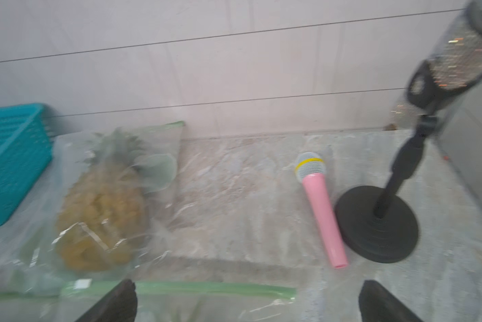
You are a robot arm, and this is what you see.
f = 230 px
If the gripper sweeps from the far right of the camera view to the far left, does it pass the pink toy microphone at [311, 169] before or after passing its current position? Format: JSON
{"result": "before"}
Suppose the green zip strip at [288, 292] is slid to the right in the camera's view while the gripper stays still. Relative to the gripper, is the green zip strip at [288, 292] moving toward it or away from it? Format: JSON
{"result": "away from it"}
